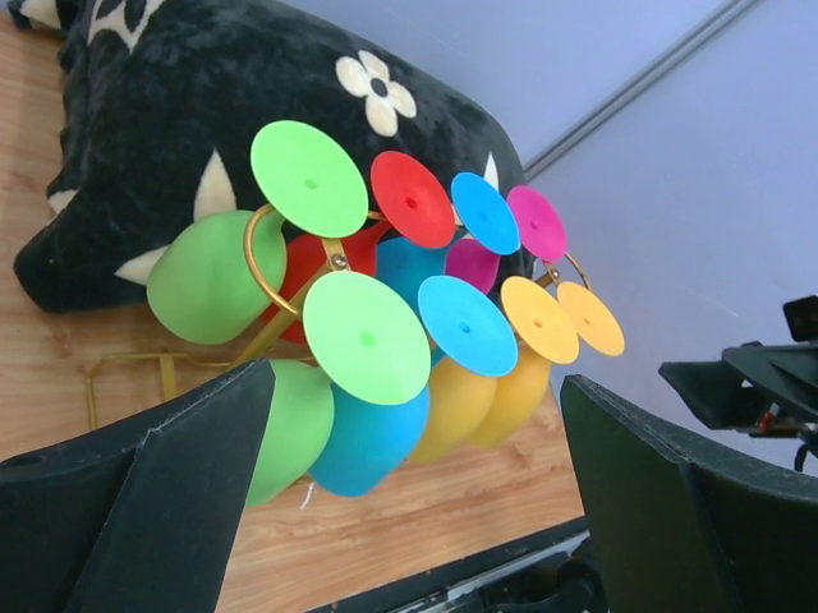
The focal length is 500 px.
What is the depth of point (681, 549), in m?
0.08
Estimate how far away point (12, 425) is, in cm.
41.3
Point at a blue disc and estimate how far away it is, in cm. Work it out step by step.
Position in the image: (464, 322)
Edges: (423, 282), (510, 369)
Apparent span = √((510 - 423)² + (369 - 282)²) = 123 px
True span ≈ 7.3 cm
Depth = focal length × true span / apparent span = 500 × 7.3 / 123 = 29.7 cm
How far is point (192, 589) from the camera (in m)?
0.10
